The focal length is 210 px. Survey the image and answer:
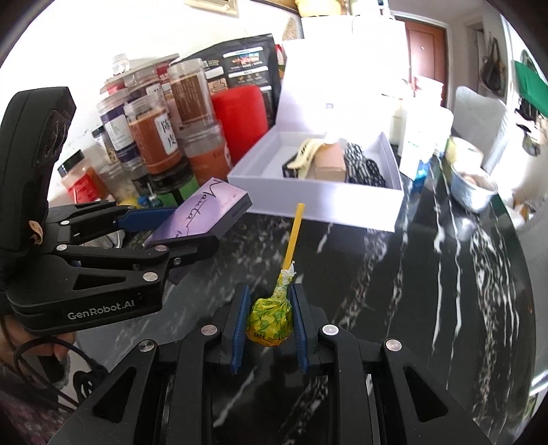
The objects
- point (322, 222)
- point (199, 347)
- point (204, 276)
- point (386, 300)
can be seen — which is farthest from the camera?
point (322, 222)

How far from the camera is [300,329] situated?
0.078 meters

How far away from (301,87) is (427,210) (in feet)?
1.191

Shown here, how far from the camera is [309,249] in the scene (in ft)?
0.787

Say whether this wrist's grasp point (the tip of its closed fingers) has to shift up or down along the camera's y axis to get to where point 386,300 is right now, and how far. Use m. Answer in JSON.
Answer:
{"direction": "down", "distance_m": 0.030}

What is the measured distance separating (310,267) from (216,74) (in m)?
0.437

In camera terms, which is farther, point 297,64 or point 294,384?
point 297,64

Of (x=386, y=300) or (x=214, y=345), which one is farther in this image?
(x=386, y=300)

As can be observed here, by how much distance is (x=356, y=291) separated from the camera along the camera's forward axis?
7.61 inches

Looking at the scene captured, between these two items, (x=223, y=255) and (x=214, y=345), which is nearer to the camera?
(x=214, y=345)

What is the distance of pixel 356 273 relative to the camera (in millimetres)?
207

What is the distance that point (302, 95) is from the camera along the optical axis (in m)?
0.386

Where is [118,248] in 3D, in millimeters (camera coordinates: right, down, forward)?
(-80, 8, 91)

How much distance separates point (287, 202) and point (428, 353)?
0.238 meters

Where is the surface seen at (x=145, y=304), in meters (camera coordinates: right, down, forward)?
(-0.057, 0.033, 0.082)

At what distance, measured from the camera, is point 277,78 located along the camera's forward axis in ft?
1.251

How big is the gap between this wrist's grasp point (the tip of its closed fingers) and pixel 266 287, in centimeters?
8.7

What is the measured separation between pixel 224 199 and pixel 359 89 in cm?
40.4

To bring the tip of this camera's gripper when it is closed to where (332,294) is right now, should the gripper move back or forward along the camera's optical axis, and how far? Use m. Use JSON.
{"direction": "forward", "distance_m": 0.066}

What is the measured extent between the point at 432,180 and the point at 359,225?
0.707 feet

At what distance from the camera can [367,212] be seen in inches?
9.19

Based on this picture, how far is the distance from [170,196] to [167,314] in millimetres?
171

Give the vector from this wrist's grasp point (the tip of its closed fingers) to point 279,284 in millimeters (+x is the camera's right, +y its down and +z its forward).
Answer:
(4, -10, -20)

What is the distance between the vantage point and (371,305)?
0.588 ft

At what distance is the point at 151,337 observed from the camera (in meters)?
0.185

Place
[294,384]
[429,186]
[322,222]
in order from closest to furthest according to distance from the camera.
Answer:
[294,384] < [322,222] < [429,186]

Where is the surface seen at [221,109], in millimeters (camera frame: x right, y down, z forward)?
(-82, -215, 312)
